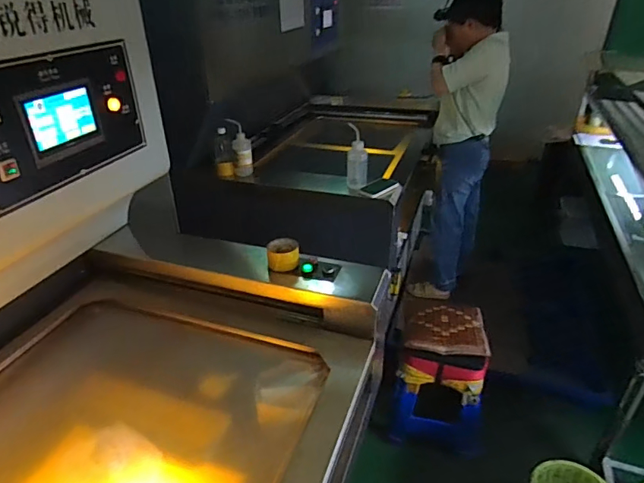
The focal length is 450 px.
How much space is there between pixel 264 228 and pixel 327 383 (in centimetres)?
104.9

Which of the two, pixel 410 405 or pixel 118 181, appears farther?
pixel 410 405

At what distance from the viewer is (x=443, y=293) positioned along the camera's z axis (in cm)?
264.8

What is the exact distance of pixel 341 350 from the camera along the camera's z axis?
1.060 metres

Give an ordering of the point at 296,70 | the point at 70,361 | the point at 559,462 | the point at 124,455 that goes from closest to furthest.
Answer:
the point at 124,455
the point at 70,361
the point at 559,462
the point at 296,70

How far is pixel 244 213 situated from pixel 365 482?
3.811 ft

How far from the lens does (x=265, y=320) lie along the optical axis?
1.223 meters

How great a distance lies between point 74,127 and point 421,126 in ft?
7.338

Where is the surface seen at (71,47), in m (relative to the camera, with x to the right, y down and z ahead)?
(-0.527, -0.408, 0.919)

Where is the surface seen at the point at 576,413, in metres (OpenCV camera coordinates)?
(1.097, 0.742, 1.988)

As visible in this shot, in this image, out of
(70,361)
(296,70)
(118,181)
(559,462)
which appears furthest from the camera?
(296,70)

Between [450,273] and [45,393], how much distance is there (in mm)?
2073

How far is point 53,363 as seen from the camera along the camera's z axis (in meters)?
1.179

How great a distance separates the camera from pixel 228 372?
1249 millimetres

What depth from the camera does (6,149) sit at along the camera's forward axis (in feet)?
2.649

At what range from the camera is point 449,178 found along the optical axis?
2423 mm

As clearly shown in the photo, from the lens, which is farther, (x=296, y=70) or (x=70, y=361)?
(x=296, y=70)

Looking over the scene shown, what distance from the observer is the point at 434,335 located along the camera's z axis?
5.893 ft

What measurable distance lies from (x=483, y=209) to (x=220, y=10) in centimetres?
177.9

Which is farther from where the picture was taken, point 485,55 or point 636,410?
point 485,55

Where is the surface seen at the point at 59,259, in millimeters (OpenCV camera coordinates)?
(-721, 49, 1200)

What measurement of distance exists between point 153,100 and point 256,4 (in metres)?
1.010

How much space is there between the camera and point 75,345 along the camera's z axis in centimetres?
122.6
